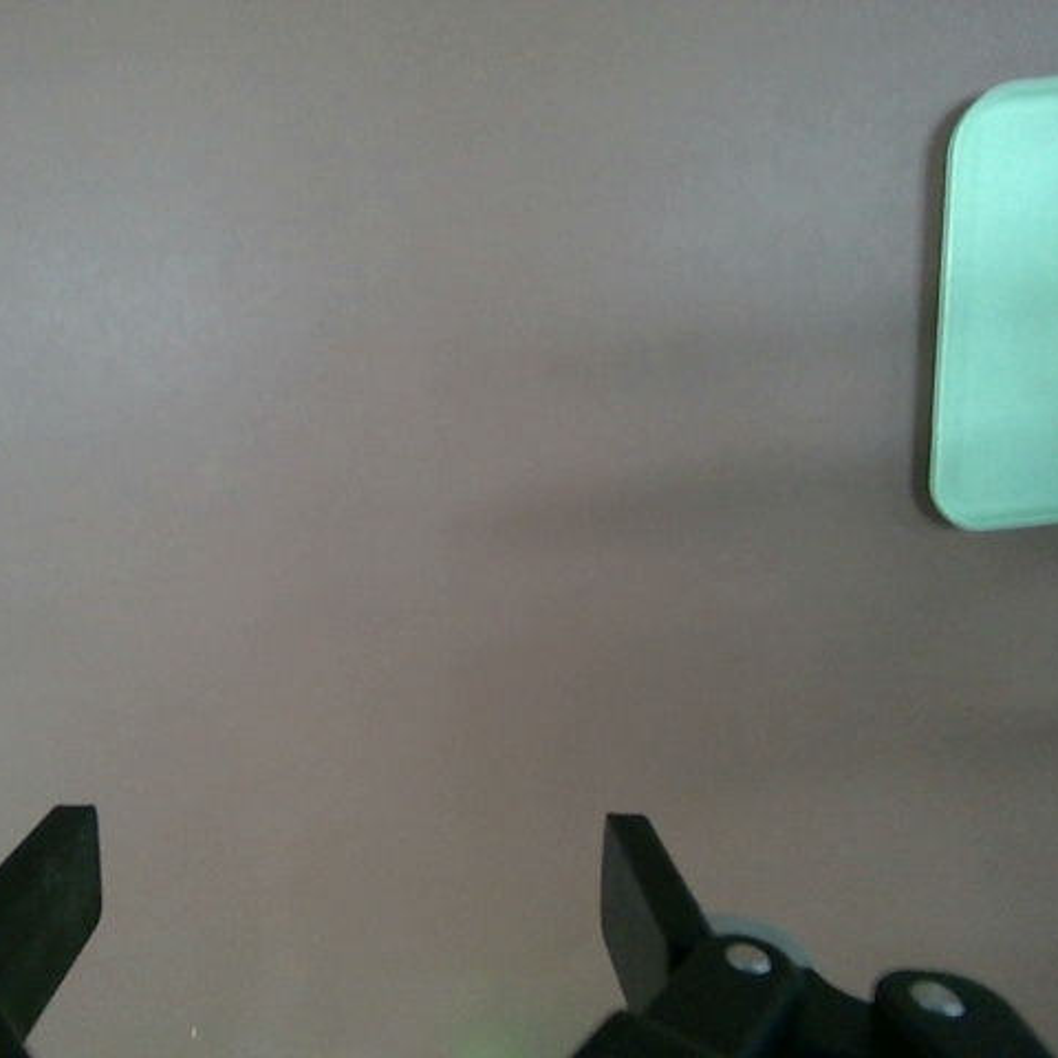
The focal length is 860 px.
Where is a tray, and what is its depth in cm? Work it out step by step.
Position in the image: (1017, 331)
Edge pixels: (1010, 82), (1010, 527)
Span in the image = 527 - 82 = 445 px
Physical span ≈ 27.0 cm
Distance from the camera = focal length * physical span / span in the image = 860 * 27.0 / 445 = 52.2 cm
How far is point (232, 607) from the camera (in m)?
0.560
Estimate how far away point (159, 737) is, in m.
0.579
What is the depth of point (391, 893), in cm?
61.0
